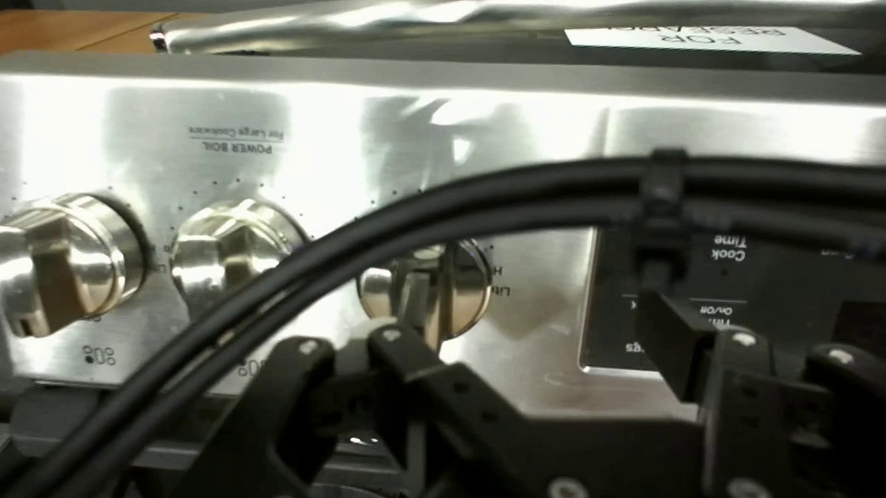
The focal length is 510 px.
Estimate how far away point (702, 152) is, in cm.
17.3
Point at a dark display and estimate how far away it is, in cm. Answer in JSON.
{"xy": [804, 296], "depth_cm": 18.8}
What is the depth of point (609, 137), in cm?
17.3
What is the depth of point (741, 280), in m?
0.19
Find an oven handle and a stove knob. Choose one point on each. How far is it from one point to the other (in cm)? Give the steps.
Oven handle: at (278, 30), depth ≈ 27.4 cm
Stove knob: at (235, 239), depth ≈ 17.5 cm
Offset across the image ≈ 11.7 cm
Depth offset = 27.4 - 17.5 = 9.9 cm
Total distance = √(offset across the image² + depth offset²) = √(11.7² + 9.9²) = 15.3 cm
